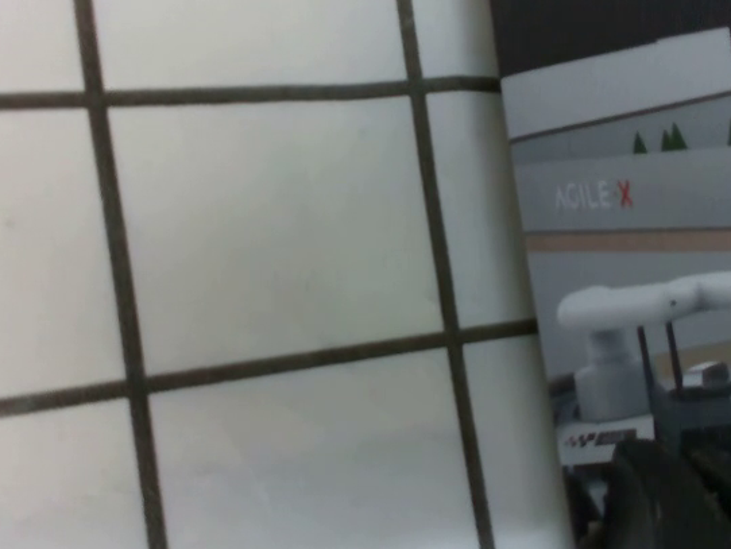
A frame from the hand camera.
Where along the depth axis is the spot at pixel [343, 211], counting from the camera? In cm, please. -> Around 16.5 centimetres
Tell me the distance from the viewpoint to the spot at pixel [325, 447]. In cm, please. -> Around 15.8 centimetres
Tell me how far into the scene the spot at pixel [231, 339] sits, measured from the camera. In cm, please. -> Around 15.3 centimetres
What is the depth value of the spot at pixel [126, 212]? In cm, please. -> Around 14.8 centimetres
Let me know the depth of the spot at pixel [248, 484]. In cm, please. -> Around 15.1 centimetres
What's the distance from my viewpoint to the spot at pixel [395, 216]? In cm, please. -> Around 17.0 centimetres
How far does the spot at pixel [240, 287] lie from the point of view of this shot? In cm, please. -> Around 15.5 centimetres
